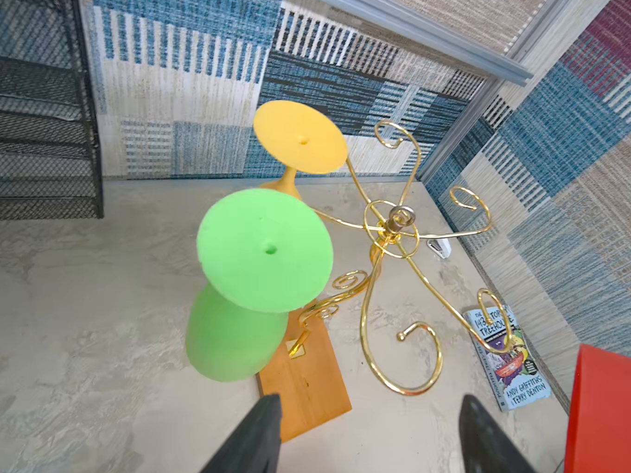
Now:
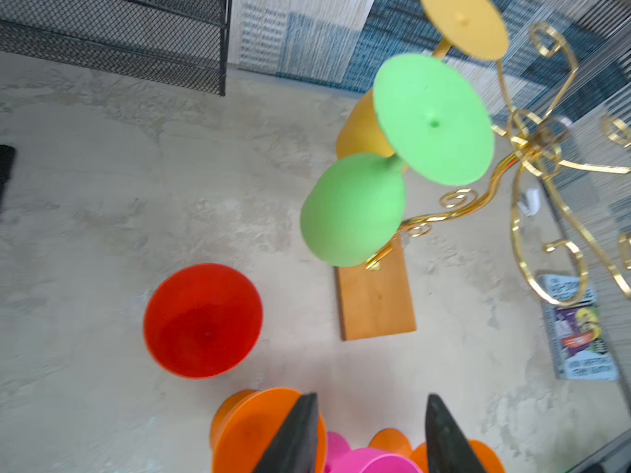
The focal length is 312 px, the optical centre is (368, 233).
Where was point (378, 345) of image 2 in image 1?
[314, 438]
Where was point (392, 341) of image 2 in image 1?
[329, 428]
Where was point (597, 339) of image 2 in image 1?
[526, 360]
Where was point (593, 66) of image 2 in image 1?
[465, 123]
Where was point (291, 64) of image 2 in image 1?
[186, 165]
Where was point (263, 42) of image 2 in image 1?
[150, 151]
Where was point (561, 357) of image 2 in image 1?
[499, 389]
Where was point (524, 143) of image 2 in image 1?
[382, 230]
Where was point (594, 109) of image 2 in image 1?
[475, 156]
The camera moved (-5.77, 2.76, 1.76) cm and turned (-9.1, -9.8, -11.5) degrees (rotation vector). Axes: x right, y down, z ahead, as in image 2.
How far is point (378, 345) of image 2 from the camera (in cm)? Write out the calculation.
Same point in image 1: (314, 438)
Lens distortion: small, but non-square pixels can throw off triangulation
Depth by eye ≈ 47.1 cm
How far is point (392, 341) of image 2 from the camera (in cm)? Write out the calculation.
Same point in image 1: (329, 428)
Lens distortion: small, but non-square pixels can throw off triangulation
Depth by eye ≈ 48.4 cm
